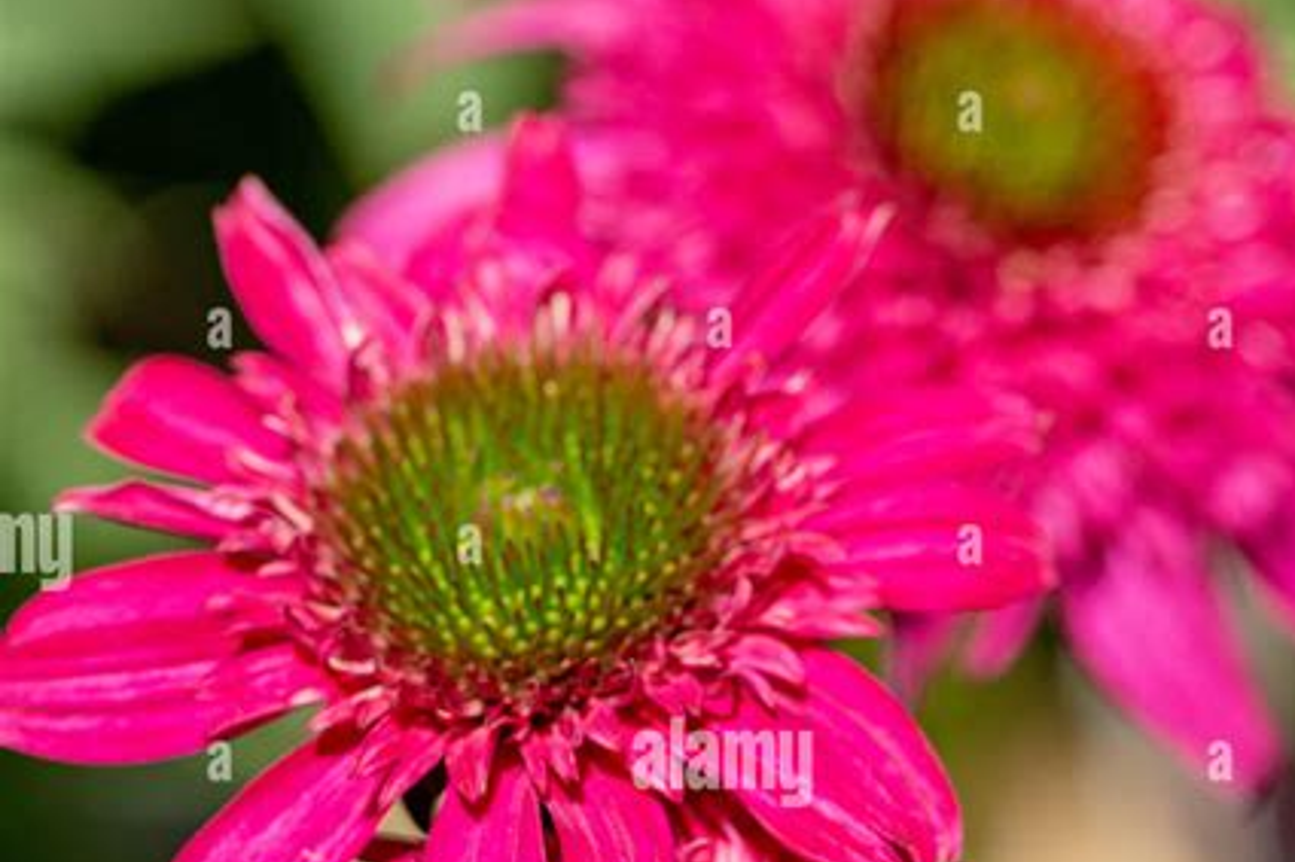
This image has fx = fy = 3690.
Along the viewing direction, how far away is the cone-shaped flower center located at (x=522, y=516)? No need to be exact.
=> Around 25 cm
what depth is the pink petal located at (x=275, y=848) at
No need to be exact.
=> Around 24 cm
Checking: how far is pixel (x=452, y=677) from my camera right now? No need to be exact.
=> Around 25 cm
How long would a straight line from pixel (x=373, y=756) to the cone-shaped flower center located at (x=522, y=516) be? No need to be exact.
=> Around 2 cm
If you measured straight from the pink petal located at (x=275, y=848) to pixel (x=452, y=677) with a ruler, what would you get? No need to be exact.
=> Around 2 cm
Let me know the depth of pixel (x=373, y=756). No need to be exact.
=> Around 24 cm
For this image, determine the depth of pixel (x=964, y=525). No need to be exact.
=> Around 26 cm
